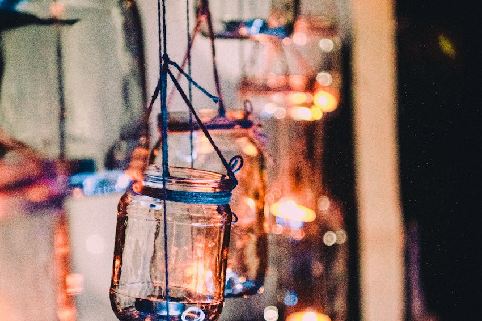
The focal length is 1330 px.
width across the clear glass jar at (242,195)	73 millimeters.
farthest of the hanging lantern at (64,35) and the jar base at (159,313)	The hanging lantern.
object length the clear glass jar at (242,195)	120 millimeters.
